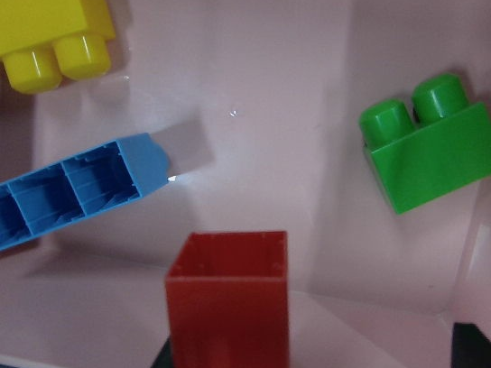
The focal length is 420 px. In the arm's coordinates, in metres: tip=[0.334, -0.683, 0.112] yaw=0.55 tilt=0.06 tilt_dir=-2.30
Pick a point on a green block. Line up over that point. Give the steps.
Green block: at (424, 161)
Where the gripper would land: (320, 256)
Error right in the image ≈ 0.055 m
Error up in the image ≈ 0.063 m
Image right, in the arm's axes = (cos(yaw), sin(yaw)) = (cos(0.55), sin(0.55)) = (0.853, 0.523)
Image up, in the arm's axes = (-sin(yaw), cos(yaw)) = (-0.523, 0.853)
Move = error right × image right + error up × image up = 0.055 × (0.853, 0.523) + 0.063 × (-0.523, 0.853) = (0.014, 0.083) m
New position = tip + move = (0.334, -0.683) + (0.014, 0.083) = (0.348, -0.600) m
Length of the move = √(0.014² + 0.083²) = 0.084 m
Lined up to begin with (within 0.02 m)? 0.084 ≥ 0.02, so no
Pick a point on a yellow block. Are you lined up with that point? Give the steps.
Yellow block: at (55, 16)
Where the gripper would land: (320, 256)
Error right in the image ≈ -0.139 m
Error up in the image ≈ 0.141 m
Image right, in the arm's axes = (cos(yaw), sin(yaw)) = (cos(0.55), sin(0.55)) = (0.853, 0.523)
Image up, in the arm's axes = (-sin(yaw), cos(yaw)) = (-0.523, 0.853)
Move = error right × image right + error up × image up = -0.139 × (0.853, 0.523) + 0.141 × (-0.523, 0.853) = (-0.192, 0.048) m
New position = tip + move = (0.334, -0.683) + (-0.192, 0.048) = (0.142, -0.635) m
Length of the move = √((-0.192)² + 0.048²) = 0.198 m
Lined up (within 0.02 m)? 0.198 ≥ 0.02, so no
